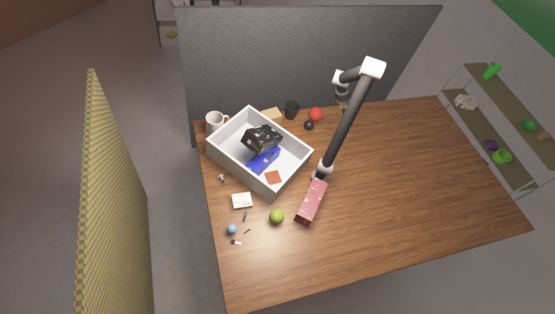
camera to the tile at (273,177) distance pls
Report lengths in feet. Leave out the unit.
4.7
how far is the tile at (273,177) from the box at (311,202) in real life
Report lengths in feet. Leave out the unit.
0.7
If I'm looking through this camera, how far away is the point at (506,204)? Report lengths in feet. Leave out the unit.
5.2
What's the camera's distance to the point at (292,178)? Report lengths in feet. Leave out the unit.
4.6
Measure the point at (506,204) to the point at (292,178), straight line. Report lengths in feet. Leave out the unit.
3.8
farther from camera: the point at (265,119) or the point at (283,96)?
point at (283,96)
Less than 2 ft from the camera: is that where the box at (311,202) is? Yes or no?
no
